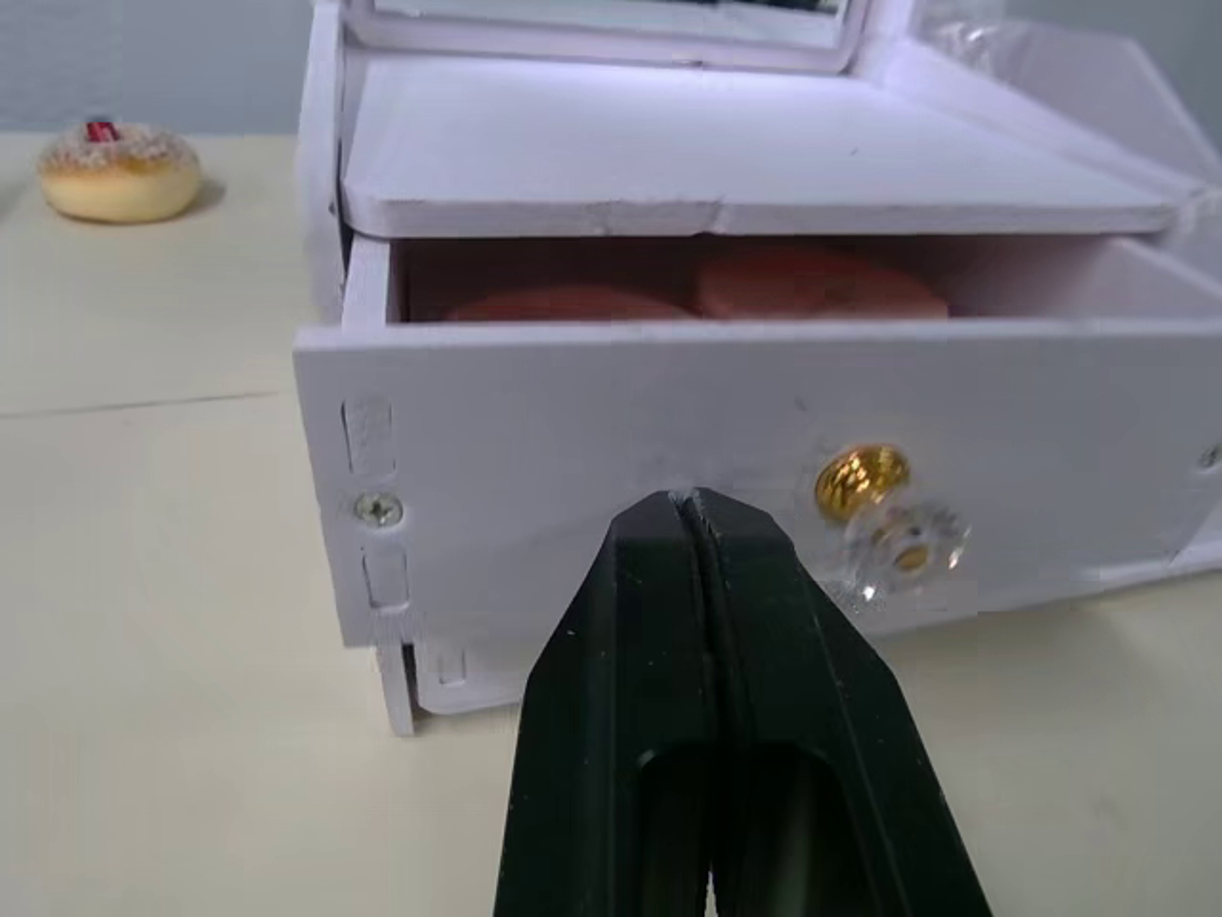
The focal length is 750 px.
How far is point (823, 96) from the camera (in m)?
0.212
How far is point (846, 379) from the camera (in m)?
0.099
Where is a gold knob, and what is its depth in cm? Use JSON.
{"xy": [858, 484], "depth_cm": 10.9}
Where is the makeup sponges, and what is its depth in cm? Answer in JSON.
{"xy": [820, 287], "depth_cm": 15.9}
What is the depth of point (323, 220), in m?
0.113
